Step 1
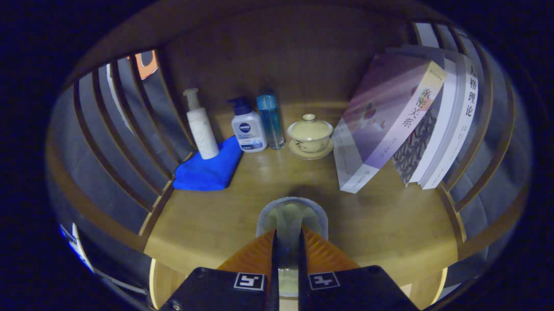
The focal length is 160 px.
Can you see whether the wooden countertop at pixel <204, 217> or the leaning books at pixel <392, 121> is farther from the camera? The wooden countertop
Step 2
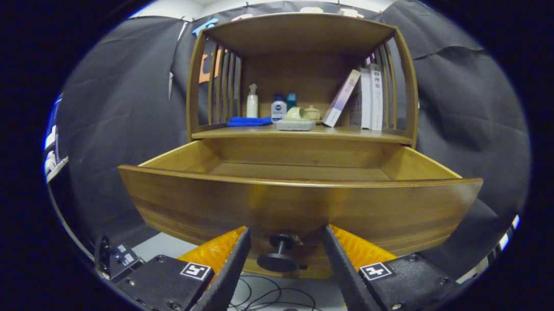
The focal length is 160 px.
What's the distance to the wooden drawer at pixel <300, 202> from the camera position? Around 13.2 centimetres
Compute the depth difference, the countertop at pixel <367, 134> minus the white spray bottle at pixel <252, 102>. Around -29.7 centimetres
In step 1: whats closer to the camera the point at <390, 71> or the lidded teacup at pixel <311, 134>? The point at <390, 71>
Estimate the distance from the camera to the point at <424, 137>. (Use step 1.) Around 15.7 centimetres
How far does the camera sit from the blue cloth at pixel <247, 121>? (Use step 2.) Around 56.0 centimetres
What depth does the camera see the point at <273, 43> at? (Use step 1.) Around 23.2 centimetres
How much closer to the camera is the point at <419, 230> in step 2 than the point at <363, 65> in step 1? 11.0 centimetres
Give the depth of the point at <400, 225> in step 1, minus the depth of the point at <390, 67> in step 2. -17.5 centimetres
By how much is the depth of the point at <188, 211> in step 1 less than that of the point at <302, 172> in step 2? 16.5 centimetres
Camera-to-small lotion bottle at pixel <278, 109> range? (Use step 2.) Around 62.8 centimetres
